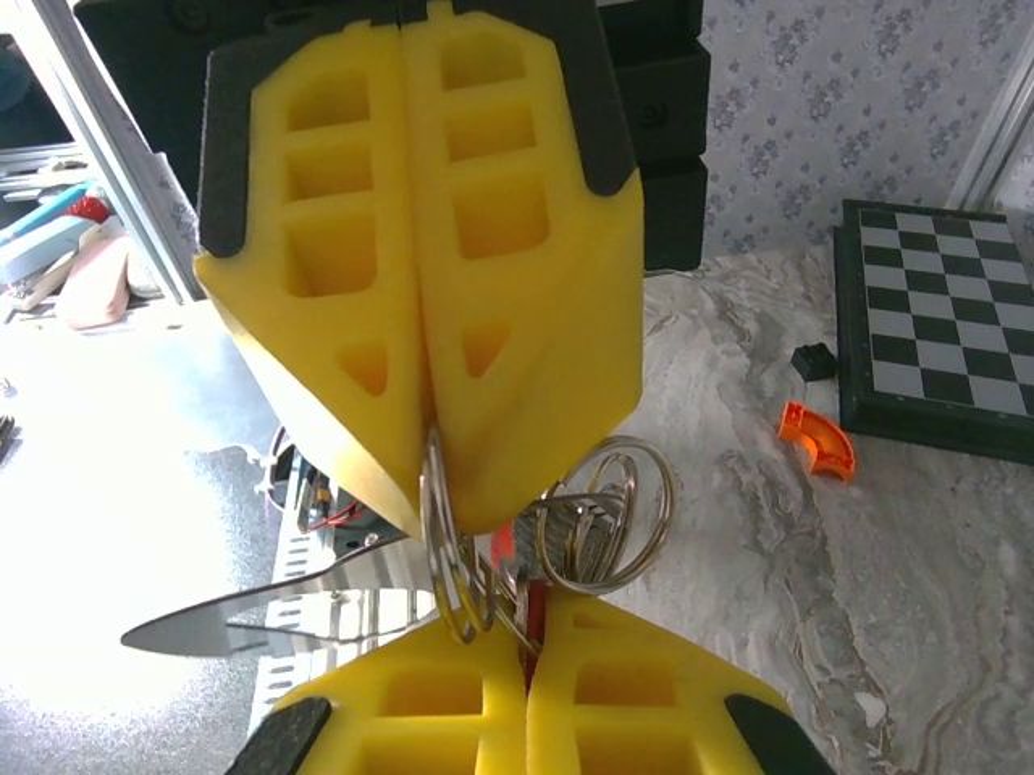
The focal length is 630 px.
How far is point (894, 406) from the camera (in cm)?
55.0
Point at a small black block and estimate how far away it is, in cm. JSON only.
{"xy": [813, 362], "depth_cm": 62.8}
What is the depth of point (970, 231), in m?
0.725
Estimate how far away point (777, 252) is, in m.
0.786
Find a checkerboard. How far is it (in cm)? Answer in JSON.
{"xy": [934, 297], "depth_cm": 64.6}
